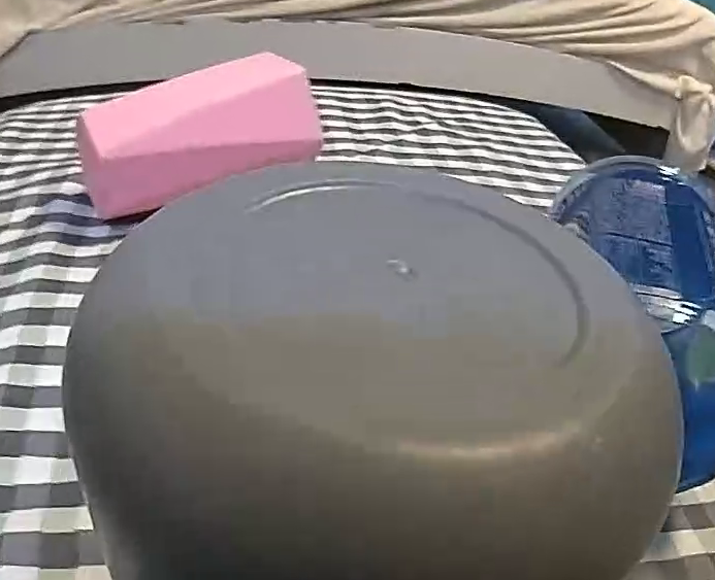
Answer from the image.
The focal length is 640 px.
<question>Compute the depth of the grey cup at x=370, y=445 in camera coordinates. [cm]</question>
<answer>5.2</answer>
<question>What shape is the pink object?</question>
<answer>It is a long block with flat, angled faces.</answer>
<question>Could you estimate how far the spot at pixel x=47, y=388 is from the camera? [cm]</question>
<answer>17.9</answer>
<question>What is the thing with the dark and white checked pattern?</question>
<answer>A checked cloth</answer>
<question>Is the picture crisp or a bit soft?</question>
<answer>A bit soft and blurry</answer>
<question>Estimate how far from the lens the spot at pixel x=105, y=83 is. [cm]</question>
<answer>126.5</answer>
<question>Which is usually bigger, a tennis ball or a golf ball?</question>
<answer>A tennis ball</answer>
